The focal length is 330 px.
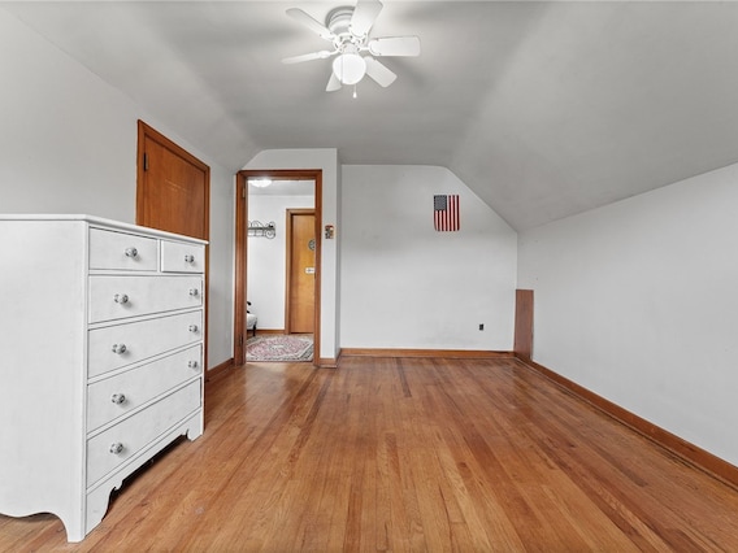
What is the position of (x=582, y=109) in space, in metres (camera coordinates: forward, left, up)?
(1.94, -1.28, 1.00)

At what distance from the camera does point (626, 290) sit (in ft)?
7.43

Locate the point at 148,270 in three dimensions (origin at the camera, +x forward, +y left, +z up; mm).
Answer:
(1484, 994, 26)

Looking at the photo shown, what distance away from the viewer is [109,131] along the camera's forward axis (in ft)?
6.29

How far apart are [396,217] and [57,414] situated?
3455mm

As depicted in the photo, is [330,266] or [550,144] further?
[330,266]

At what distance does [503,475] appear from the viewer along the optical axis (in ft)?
5.12

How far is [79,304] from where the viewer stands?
3.78 ft

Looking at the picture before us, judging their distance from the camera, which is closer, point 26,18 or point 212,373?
point 26,18

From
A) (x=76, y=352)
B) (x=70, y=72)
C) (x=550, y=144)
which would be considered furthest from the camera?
(x=550, y=144)

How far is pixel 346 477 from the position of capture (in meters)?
1.55

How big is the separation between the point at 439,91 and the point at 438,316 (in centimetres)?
249

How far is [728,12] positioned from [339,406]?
108 inches

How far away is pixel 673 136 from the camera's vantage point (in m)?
1.68

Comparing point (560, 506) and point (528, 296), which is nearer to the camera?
point (560, 506)

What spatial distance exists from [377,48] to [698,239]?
6.57 ft

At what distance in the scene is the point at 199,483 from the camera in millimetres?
1496

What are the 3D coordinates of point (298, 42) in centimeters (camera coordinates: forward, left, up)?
(188, 41, 135)

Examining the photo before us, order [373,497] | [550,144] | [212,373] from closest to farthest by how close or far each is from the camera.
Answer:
[373,497]
[550,144]
[212,373]

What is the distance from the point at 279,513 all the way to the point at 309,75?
2.46 meters

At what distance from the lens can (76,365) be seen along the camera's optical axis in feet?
3.77

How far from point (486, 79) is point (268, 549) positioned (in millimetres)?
2753

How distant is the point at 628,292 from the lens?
225 cm
